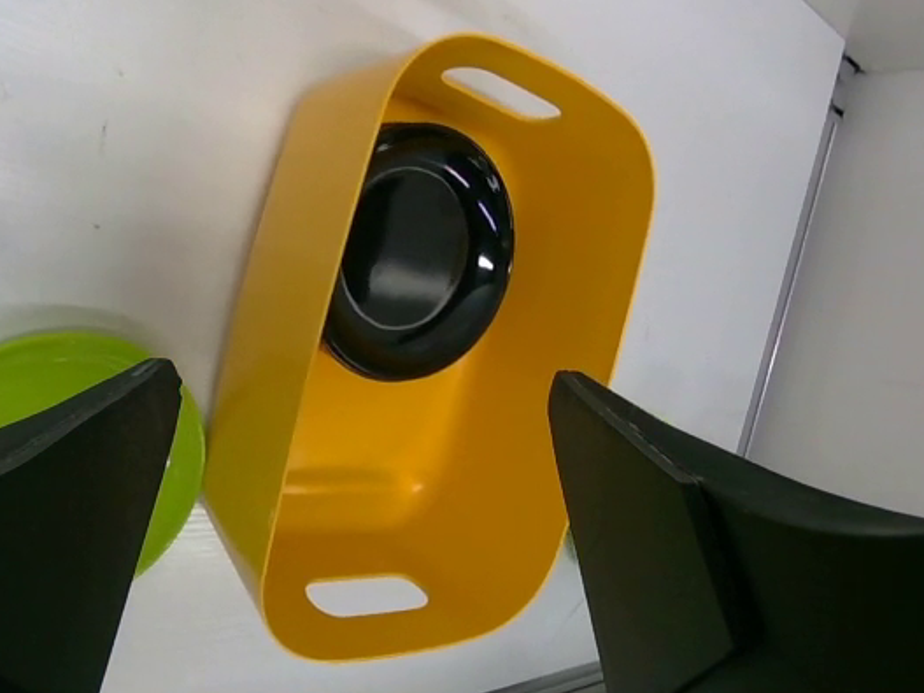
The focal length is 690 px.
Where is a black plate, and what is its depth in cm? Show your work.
Pixel: (419, 286)
Endpoints: (395, 380), (461, 134)
Size in pixels = sqrt((461 - 395)**2 + (380 - 134)**2) = 255 px
Real size ~ 14.7 cm
Distance from the camera = focal length * real size / size in pixels = 690 * 14.7 / 255 = 39.8 cm
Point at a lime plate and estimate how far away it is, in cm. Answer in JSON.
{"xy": [27, 374], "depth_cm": 32.9}
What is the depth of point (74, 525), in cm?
10.3
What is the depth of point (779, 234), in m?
0.742
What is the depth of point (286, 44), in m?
0.383
